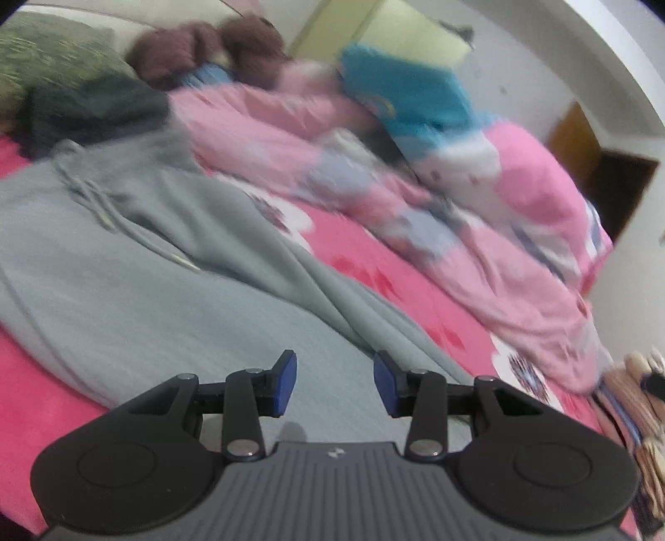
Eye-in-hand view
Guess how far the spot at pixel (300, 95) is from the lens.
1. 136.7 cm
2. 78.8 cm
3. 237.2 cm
2
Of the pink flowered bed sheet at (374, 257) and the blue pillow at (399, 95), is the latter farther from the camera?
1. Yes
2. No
1
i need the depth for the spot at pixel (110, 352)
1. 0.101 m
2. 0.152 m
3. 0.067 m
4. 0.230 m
2
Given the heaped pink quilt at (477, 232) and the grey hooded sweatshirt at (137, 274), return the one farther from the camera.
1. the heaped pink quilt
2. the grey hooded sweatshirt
1
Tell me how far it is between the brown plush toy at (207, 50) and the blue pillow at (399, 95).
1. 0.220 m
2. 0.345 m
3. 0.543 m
3
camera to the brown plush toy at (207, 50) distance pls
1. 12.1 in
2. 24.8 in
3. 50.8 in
2
